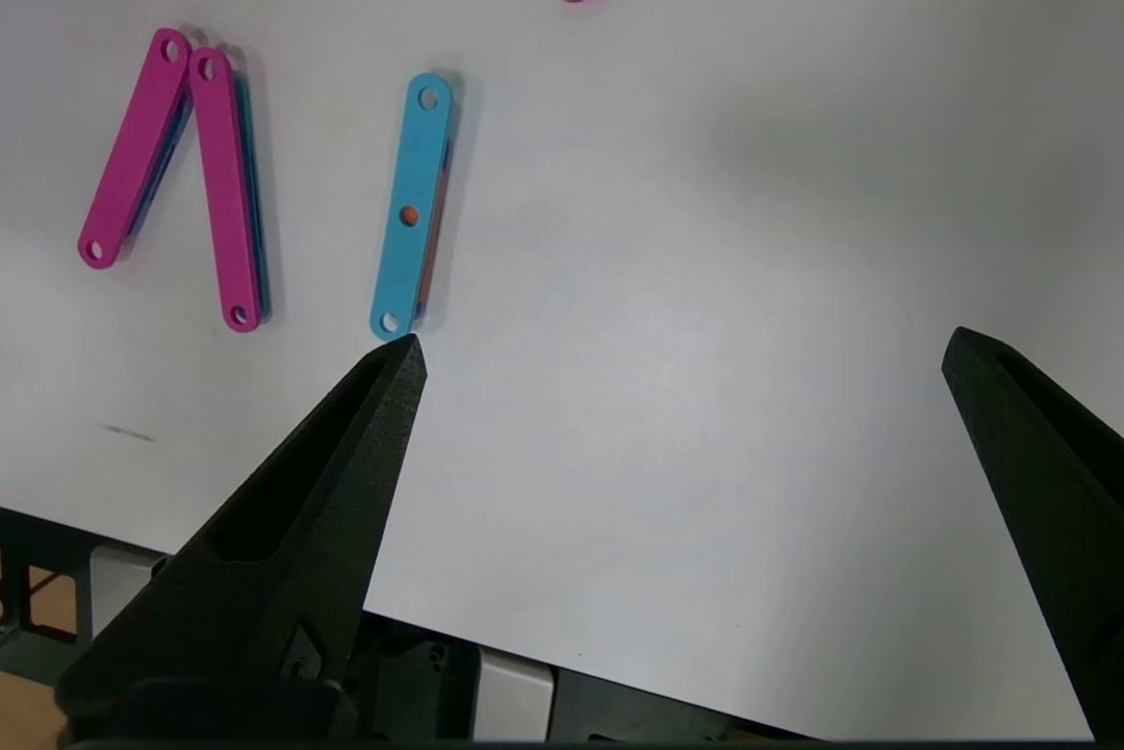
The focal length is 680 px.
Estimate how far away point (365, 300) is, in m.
0.330
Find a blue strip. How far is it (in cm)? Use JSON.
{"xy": [426, 128], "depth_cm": 28.8}
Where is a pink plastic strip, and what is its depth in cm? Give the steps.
Location: (208, 69)
Endpoints: (208, 48), (244, 330)
Apparent size = √((244 - 208)² + (330 - 48)²) = 284 px
True size ≈ 12.9 cm
Depth = focal length · true size / apparent size = 680 · 12.9 / 284 = 30.9 cm
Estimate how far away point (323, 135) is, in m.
0.312
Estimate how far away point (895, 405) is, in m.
0.291
